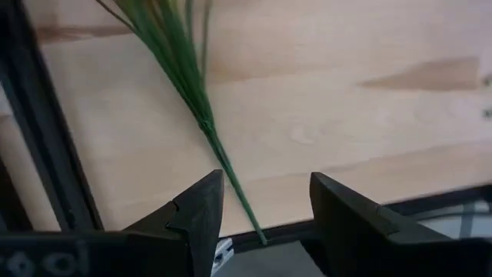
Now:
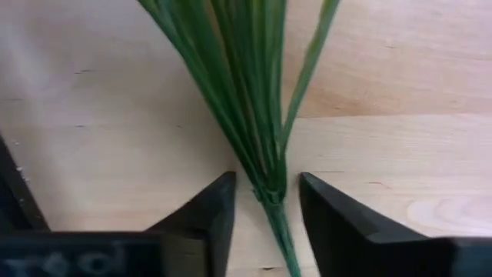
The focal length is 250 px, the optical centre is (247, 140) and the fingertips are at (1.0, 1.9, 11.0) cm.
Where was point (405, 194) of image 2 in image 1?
[283, 122]
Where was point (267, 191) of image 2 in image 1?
[203, 121]
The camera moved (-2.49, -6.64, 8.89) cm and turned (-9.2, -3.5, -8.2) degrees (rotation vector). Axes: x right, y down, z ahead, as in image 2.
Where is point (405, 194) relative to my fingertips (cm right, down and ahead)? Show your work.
Same point in image 1: (283, 122)
Lens distortion: small
Without the rotation = (283, 122) rotated by (9.2, 3.5, 8.2) degrees = (305, 87)
Disparity in y = 87 - 194 = -107 px
Pixels from centre = 87 - 140 = -53 px
Depth = (focal length · move down - pixels from centre · move ahead) / disparity = (250 · (-6.64) - (-53) · 8.89) / (-107) = (-1660 - (-471.17)) / (-107) = -1188.83 / (-107) = 11.1 cm
Right of the camera = (x - centre x) · depth / focal length = (405 - 247) · 11.1 / 250 = 7.0 cm
Down from the camera = (y - centre y) · depth / focal length = (194 - 140) · 11.1 / 250 = 2.4 cm
Offset = (right, down, depth) - fingertips = (7.0, 2.4, 11.1) - (1.0, 1.9, 11.0) = (6.0, 0.5, 0.1) cm
Is that point where the fingertips would close? no
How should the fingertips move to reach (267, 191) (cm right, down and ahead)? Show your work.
Same point in image 1: (203, 121)
Lens distortion: small
Without the rotation = (203, 121) rotated by (9.2, 3.5, 8.2) degrees = (224, 75)
Disparity in y = 75 - 191 = -116 px
Pixels from centre = 75 - 140 = -65 px
Depth = (focal length · move down - pixels from centre · move ahead) / disparity = (250 · (-6.64) - (-65) · 8.89) / (-116) = (-1660 - (-577.85)) / (-116) = -1082.15 / (-116) = 9.3 cm
Right of the camera = (x - centre x) · depth / focal length = (267 - 247) · 9.3 / 250 = 0.7 cm
Down from the camera = (y - centre y) · depth / focal length = (191 - 140) · 9.3 / 250 = 1.9 cm
Offset = (right, down, depth) - fingertips = (0.7, 1.9, 9.3) - (1.0, 1.9, 11.0) = (-0.3, 0.0, -1.7) cm
Is that point where the fingertips would close? yes
